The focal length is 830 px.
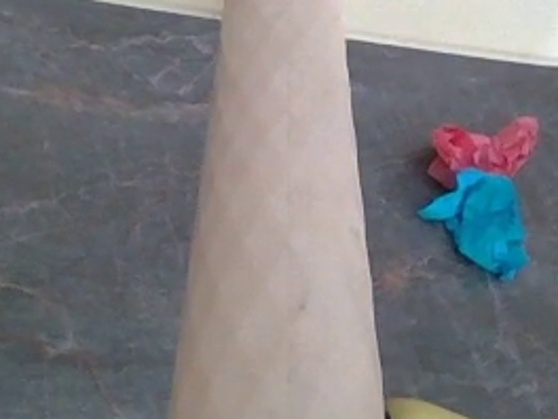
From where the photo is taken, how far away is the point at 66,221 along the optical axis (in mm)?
302

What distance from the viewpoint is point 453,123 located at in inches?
18.01

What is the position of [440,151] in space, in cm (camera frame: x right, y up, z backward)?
(7.9, 2.9, -41.0)

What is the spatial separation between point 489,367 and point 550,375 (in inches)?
1.55

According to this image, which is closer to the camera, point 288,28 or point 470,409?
point 288,28

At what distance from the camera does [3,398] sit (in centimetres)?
26.2

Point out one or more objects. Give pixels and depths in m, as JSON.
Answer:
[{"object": "blue scrap", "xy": [485, 227], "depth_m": 0.403}, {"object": "red scrap", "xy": [485, 147], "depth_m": 0.425}]

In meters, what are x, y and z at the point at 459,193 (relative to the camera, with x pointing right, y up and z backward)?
(0.087, 0.008, -0.401)

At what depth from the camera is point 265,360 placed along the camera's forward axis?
0.082 metres

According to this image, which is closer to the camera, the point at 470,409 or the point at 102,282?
the point at 102,282

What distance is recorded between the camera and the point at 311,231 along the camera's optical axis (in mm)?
95

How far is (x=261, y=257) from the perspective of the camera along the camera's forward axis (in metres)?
0.091

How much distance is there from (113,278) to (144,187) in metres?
0.043

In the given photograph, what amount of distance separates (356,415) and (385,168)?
0.333 meters

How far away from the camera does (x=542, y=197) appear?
46.9 cm

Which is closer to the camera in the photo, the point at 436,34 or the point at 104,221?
the point at 436,34

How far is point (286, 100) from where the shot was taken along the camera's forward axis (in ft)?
0.359
